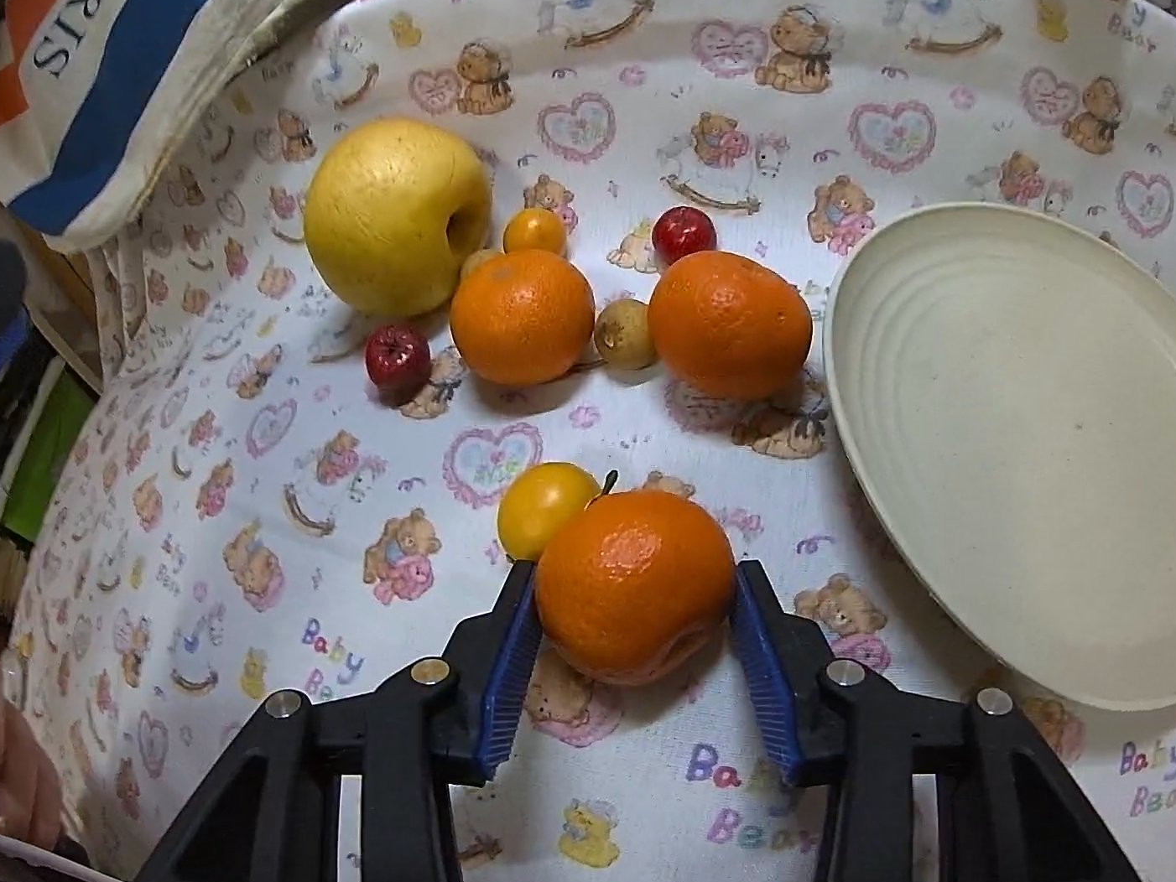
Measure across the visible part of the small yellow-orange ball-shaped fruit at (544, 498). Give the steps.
Physical size: about 2.9 cm
Endpoints: (501, 546), (575, 465)
Size in pixels = sqrt((575 - 501)^2 + (546 - 465)^2) = 110 px
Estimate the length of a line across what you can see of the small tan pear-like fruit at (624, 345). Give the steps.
Physical size: about 2.4 cm
Endpoints: (616, 300), (629, 371)
Size in pixels = sqrt((629 - 616)^2 + (371 - 300)^2) = 72 px
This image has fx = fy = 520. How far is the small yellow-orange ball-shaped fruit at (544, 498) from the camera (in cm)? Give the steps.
Depth = focal length * physical size / size in pixels = 520 * 2.9 / 110 = 13.7 cm
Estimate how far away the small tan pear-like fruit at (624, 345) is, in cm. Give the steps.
Depth = focal length * physical size / size in pixels = 520 * 2.4 / 72 = 17.3 cm
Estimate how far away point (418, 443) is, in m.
0.178
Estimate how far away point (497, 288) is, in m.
0.156
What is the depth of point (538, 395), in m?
0.180
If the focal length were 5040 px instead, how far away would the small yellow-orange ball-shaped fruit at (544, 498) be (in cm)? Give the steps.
Depth = focal length * physical size / size in pixels = 5040 * 2.9 / 110 = 132.9 cm
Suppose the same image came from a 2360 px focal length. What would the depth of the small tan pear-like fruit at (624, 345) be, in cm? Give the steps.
Depth = focal length * physical size / size in pixels = 2360 * 2.4 / 72 = 78.7 cm
